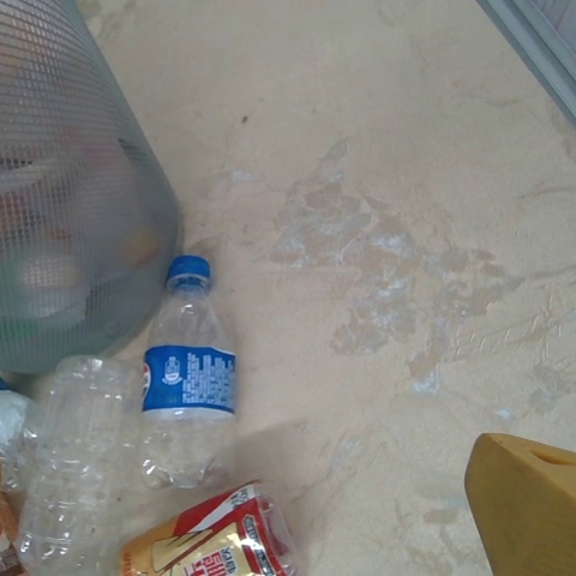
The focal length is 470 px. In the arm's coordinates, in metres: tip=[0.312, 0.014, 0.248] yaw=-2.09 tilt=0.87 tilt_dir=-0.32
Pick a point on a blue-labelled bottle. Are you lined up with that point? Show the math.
Blue-labelled bottle: pixel (190, 381)
Going straight down, the gripper lands at: (316, 468)
Error right in the picture ≈ -0.072 m
Error up in the picture ≈ 0.051 m
Picture right, in the arm's axes = (cos(yaw), sin(yaw)) = (cos(-2.09), sin(-2.09)) = (-0.496, -0.868)
Picture up, in the arm's axes = (-sin(yaw), cos(yaw)) = (0.868, -0.496)
Move = error right · picture right + error up · picture up = -0.072 · (-0.496, -0.868) + 0.051 · (0.868, -0.496) = (0.080, 0.037) m
Target = tip + move = (0.312, 0.014) + (0.080, 0.037) = (0.392, 0.051) m
Distance to move = √(0.080² + 0.037²) = 0.088 m
Lined up (within 0.02 m)? 0.088 ≥ 0.02, so no
